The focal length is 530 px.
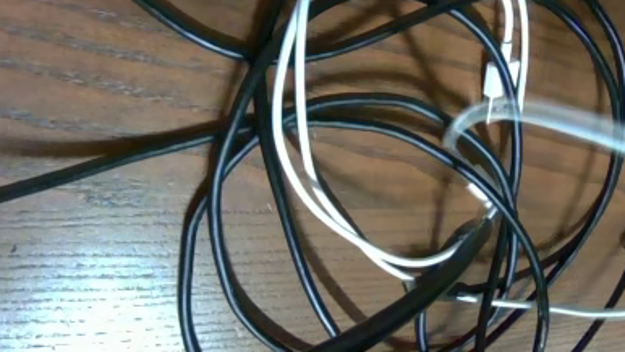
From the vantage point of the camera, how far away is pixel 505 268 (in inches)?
9.50

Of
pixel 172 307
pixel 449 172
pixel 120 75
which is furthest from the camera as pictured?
pixel 449 172

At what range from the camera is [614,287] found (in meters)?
0.289

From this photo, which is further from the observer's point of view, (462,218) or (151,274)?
(462,218)

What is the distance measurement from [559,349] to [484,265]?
9.4cm

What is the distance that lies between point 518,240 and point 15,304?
195 mm

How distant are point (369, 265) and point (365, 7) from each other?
0.338ft

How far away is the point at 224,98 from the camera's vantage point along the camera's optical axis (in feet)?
0.603

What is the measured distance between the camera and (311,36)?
0.619 feet

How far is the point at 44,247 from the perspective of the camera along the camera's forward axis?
0.580 ft

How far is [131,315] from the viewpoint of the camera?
192 mm

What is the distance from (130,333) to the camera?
0.636 ft

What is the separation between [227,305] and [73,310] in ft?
0.171

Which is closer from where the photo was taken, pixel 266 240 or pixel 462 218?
pixel 266 240

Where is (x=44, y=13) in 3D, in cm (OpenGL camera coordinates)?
(-7.5, 4.5, -16.1)

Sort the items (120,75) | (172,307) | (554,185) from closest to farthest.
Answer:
1. (120,75)
2. (172,307)
3. (554,185)

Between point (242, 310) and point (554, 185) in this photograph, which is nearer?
point (242, 310)

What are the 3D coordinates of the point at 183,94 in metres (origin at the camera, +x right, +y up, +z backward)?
(-0.041, 0.026, -0.179)

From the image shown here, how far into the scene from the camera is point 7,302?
177 mm

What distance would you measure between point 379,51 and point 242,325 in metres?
0.118

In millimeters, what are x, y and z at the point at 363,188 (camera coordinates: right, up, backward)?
(21, -5, -211)

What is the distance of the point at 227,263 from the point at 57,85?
0.080m

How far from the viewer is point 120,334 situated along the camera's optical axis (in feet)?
0.632
